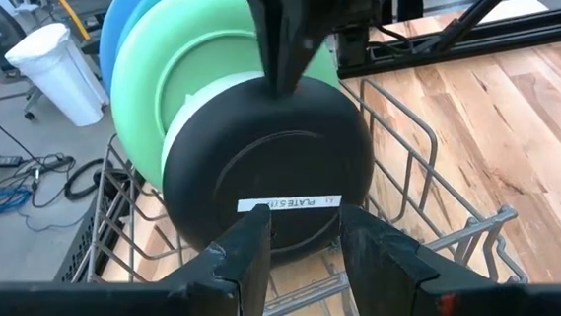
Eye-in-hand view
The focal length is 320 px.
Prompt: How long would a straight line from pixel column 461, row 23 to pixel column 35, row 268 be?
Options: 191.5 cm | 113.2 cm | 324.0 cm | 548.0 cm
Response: 191.5 cm

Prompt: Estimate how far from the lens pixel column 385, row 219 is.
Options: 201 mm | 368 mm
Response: 368 mm

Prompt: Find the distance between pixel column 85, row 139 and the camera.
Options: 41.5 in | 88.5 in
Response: 88.5 in

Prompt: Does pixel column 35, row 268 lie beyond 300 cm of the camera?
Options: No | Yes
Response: No

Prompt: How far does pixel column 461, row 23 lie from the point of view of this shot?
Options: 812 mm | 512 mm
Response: 512 mm

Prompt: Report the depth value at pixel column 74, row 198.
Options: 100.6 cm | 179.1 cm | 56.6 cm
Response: 179.1 cm

